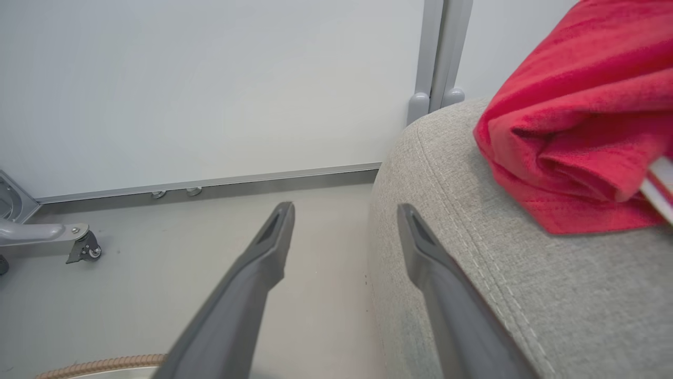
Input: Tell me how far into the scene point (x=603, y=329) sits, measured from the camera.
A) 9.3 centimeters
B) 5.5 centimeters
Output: A
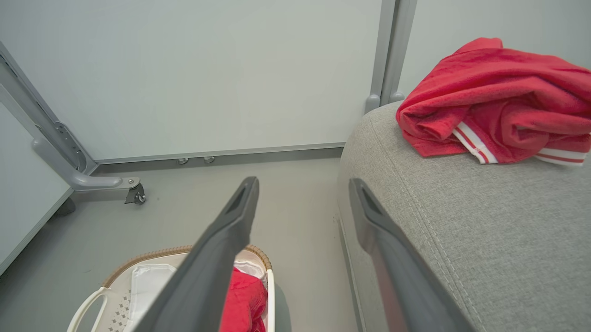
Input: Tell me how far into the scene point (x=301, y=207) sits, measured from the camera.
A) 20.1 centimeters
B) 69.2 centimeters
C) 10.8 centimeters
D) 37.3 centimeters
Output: B
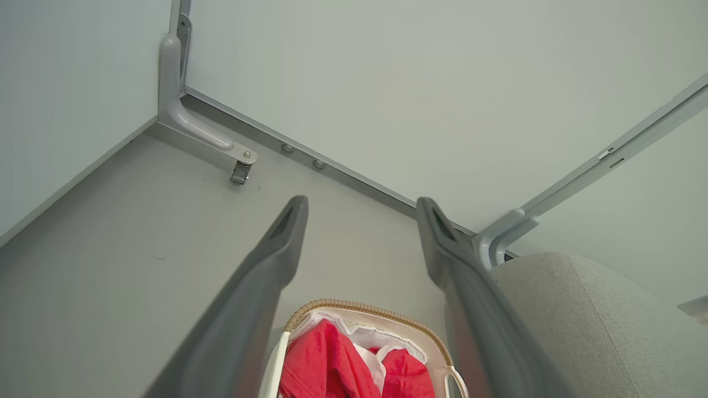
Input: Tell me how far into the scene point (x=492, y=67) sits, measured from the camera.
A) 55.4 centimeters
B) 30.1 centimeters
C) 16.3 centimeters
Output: A
